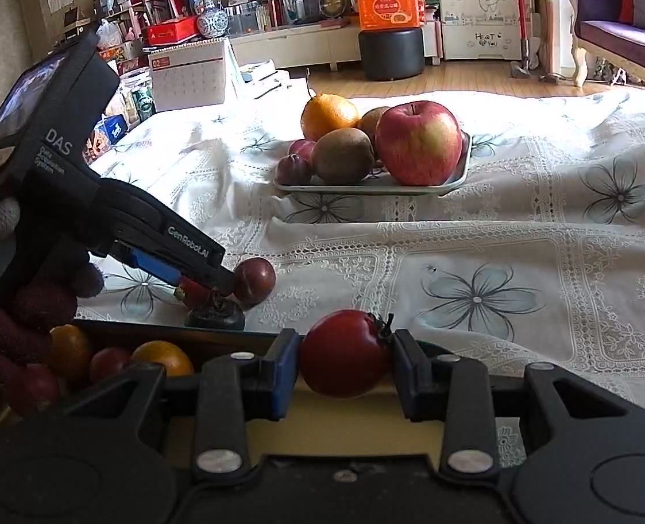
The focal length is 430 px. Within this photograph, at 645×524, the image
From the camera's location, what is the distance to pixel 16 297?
0.17 m

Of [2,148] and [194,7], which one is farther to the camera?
[194,7]

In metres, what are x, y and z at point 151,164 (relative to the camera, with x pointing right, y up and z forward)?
(-0.229, 0.127, 0.531)

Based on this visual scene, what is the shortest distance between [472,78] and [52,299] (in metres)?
2.50

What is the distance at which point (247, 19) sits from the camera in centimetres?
306.2

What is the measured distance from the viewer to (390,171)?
371mm

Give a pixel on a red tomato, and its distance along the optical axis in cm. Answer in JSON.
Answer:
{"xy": [345, 360], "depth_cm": 12.7}

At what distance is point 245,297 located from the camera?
31.5 cm

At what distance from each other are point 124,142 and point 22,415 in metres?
0.50

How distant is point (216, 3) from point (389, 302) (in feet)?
11.74

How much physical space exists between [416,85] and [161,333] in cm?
232.4

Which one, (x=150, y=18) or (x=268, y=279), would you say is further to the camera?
(x=150, y=18)

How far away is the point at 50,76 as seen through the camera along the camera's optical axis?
0.503 ft

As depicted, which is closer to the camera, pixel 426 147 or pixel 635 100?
pixel 426 147

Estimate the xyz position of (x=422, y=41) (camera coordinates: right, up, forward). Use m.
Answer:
(0.597, 1.341, 2.314)

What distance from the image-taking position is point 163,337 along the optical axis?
0.801 ft

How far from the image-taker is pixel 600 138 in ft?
1.30

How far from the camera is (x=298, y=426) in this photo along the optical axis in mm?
211
